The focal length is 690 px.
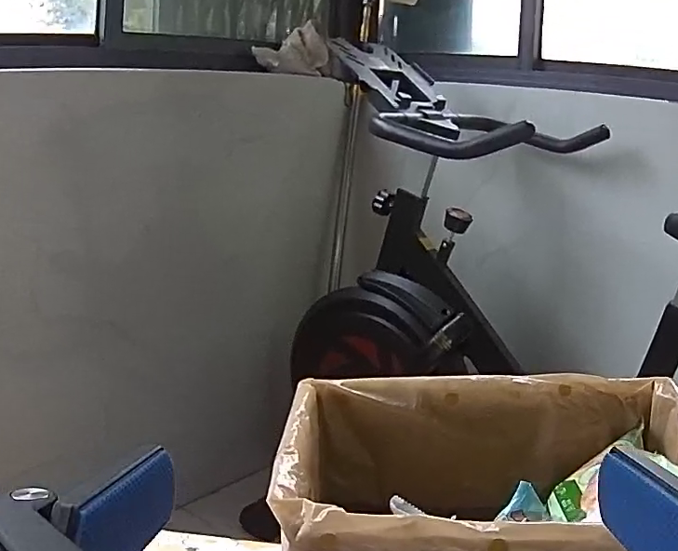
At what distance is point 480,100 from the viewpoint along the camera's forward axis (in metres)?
1.532

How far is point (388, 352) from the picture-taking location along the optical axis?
1450 mm

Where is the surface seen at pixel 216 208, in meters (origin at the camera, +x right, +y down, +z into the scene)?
(-0.265, -0.143, 1.478)

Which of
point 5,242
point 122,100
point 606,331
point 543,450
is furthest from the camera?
point 606,331

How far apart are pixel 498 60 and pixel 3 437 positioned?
1.386 metres

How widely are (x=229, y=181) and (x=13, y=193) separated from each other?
510mm

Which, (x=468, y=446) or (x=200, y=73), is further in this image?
(x=200, y=73)

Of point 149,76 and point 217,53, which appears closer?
point 149,76

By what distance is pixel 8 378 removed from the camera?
1.160 meters

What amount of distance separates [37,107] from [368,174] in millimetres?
871

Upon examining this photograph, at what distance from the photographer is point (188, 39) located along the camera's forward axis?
147.5 centimetres

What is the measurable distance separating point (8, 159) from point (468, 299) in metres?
0.897

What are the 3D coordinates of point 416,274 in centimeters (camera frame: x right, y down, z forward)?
(15.7, -0.3, 141.4)

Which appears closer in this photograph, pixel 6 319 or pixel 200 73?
pixel 6 319

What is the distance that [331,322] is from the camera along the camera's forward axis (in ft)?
5.057

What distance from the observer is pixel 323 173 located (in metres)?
1.716

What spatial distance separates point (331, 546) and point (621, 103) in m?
1.237

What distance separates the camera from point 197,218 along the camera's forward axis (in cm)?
144.9

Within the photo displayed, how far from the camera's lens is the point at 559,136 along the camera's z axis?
4.613ft

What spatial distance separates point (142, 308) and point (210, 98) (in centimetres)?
45.6

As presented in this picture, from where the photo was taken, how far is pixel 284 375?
1735 mm

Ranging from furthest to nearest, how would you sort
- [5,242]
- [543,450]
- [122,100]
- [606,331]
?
[606,331]
[122,100]
[5,242]
[543,450]

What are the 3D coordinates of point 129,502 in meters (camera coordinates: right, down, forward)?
(-0.038, 0.041, 0.118)
